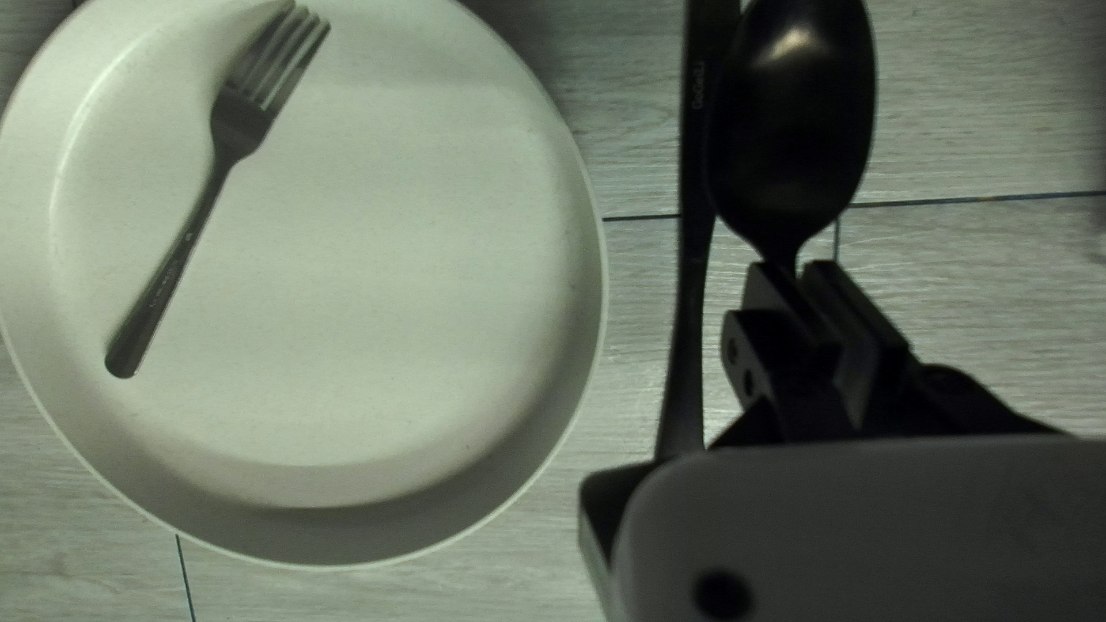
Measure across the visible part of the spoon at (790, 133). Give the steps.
Physical size ≈ 3.9 cm
Edges: (707, 125), (870, 141)
Apparent size = √((870 − 707)² + (141 − 125)²) = 164 px
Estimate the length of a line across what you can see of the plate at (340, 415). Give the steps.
Physical size ≈ 21.0 cm
Edges: (302, 78), (302, 565)
Apparent size = 565 − 78 = 487 px
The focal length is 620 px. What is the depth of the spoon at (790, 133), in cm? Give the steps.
Distance from the camera = focal length × physical size ÷ apparent size = 620 × 3.9 ÷ 164 = 14.7 cm
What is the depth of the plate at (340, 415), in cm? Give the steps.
Distance from the camera = focal length × physical size ÷ apparent size = 620 × 21.0 ÷ 487 = 26.7 cm
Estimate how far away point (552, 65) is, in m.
0.247
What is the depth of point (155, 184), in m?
0.263
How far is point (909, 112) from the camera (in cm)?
24.1
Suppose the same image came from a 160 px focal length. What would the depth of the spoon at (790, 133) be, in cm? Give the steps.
Distance from the camera = focal length × physical size ÷ apparent size = 160 × 3.9 ÷ 164 = 3.8 cm
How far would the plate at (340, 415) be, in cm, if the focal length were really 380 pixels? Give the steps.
Distance from the camera = focal length × physical size ÷ apparent size = 380 × 21.0 ÷ 487 = 16.4 cm
